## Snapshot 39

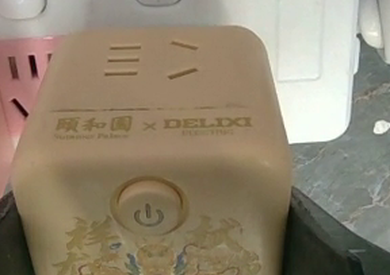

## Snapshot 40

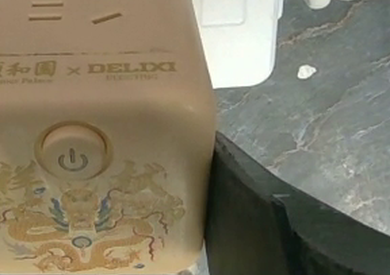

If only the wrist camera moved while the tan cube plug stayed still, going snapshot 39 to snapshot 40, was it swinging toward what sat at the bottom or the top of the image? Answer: the bottom
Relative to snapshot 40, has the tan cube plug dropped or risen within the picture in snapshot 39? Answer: dropped
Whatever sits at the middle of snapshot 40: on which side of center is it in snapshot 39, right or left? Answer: right
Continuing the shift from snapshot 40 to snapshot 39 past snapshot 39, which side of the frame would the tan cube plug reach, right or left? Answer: right
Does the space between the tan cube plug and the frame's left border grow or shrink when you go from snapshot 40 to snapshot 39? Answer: grow
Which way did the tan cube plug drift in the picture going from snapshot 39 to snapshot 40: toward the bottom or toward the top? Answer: toward the top
